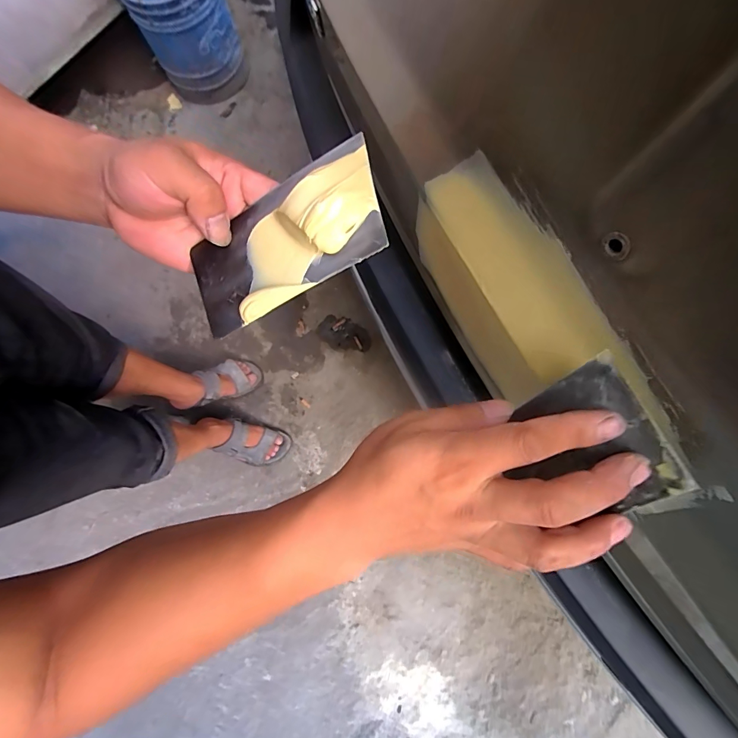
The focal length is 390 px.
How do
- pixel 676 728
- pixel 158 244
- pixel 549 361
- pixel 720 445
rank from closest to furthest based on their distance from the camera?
pixel 720 445 → pixel 549 361 → pixel 158 244 → pixel 676 728

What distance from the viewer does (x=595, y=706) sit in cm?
94.3

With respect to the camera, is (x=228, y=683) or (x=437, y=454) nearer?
(x=437, y=454)

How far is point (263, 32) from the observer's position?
4.185 ft

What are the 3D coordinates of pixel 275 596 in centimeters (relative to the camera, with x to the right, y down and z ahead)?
(-5.5, 13.5, 22.8)

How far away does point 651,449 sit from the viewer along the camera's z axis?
0.618ft

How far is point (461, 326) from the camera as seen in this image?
33.2cm

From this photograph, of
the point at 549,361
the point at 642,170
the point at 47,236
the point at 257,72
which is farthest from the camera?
the point at 257,72

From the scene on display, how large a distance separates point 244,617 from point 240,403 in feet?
2.920

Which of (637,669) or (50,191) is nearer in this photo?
(50,191)

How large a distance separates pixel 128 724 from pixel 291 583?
1043 millimetres

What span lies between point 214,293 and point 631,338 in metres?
0.243

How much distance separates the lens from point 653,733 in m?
0.884

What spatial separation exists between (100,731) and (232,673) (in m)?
0.297

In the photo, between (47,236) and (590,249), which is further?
(47,236)

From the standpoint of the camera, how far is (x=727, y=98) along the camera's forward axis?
126mm

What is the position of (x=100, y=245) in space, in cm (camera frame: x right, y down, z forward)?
(-78.9, -36.2, 113.2)

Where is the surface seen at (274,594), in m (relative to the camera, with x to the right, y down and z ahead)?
(-0.056, 0.133, 0.227)

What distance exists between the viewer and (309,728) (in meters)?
0.930

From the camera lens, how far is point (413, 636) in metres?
0.985

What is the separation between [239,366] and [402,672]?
2.941ft

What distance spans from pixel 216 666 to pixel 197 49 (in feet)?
5.314

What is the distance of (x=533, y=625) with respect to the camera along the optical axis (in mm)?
965
